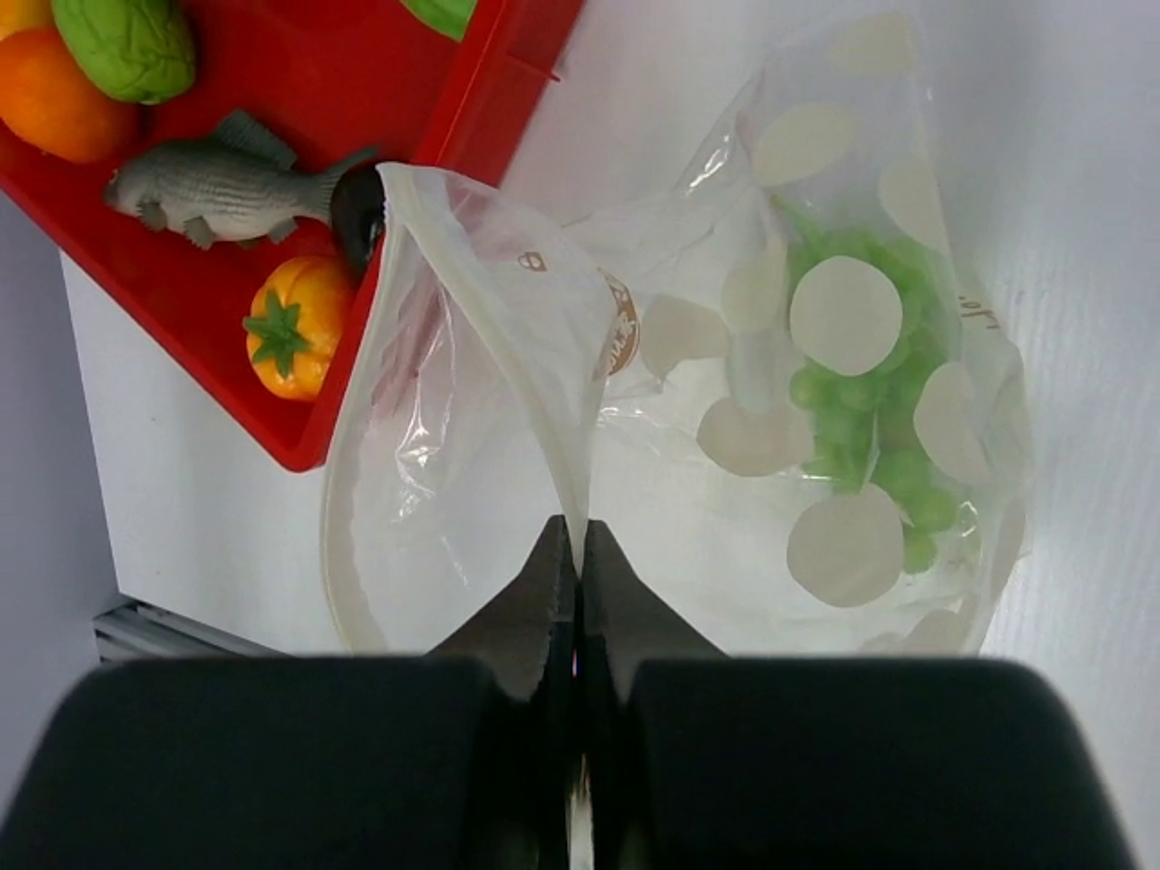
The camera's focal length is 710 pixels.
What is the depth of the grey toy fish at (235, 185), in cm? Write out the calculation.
Real size ≈ 7.4 cm
Edge pixels: (220, 240), (254, 120)
Apparent size = sqrt((254 - 220)^2 + (240 - 120)^2) = 125 px
Distance from the camera = focal length * real size / apparent size = 710 * 7.4 / 125 = 42.0 cm
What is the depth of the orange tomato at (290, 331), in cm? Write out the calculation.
Real size ≈ 7.5 cm
Edge pixels: (269, 388), (319, 258)
Apparent size = sqrt((319 - 269)^2 + (388 - 258)^2) = 139 px
Distance from the camera = focal length * real size / apparent size = 710 * 7.5 / 139 = 38.3 cm
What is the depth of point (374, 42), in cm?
38.0
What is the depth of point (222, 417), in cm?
51.8
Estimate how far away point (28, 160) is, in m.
0.46
